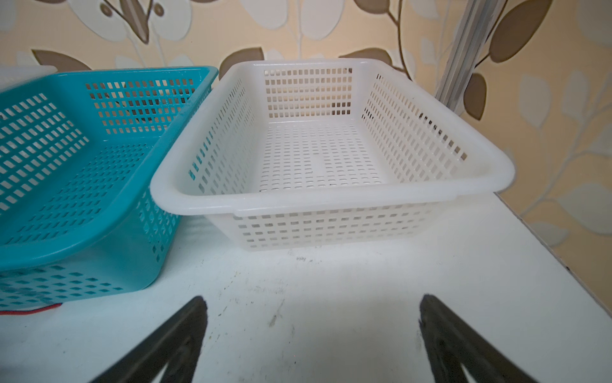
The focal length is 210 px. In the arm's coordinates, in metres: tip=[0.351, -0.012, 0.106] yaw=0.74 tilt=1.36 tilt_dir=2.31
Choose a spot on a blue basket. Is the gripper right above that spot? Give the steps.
Blue basket: pixel (86, 230)
Spot straight below the gripper: (309, 372)
Gap right in the picture ≈ -0.122 m
Gap up in the picture ≈ 0.034 m
Picture right, in the arm's axes = (cos(yaw), sin(yaw)) = (cos(0.74), sin(0.74)) = (0.738, 0.674)
Picture up, in the arm's axes = (-sin(yaw), cos(yaw)) = (-0.674, 0.738)
Move = gap right × picture right + gap up × picture up = -0.122 × (0.738, 0.674) + 0.034 × (-0.674, 0.738) = (-0.113, -0.057) m
Goal = tip + move = (0.351, -0.012) + (-0.113, -0.057) = (0.238, -0.069) m
Distance to move = √((-0.113)² + (-0.057)²) = 0.127 m
Lined up (within 0.02 m)? 0.127 ≥ 0.02, so no
